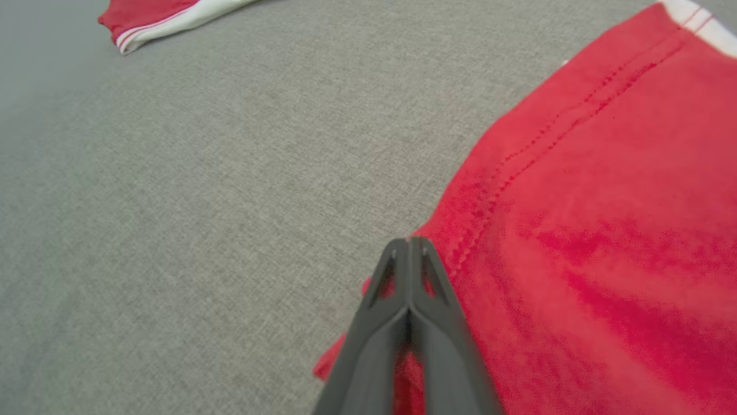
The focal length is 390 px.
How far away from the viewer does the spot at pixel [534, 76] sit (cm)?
approximately 18.0 cm

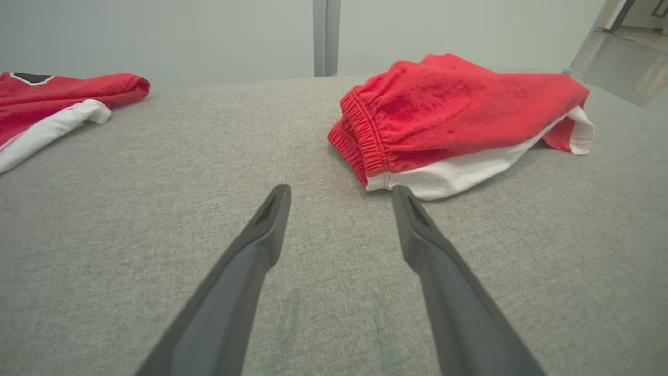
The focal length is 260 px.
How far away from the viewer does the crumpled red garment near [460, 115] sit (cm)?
approximately 17.4 cm

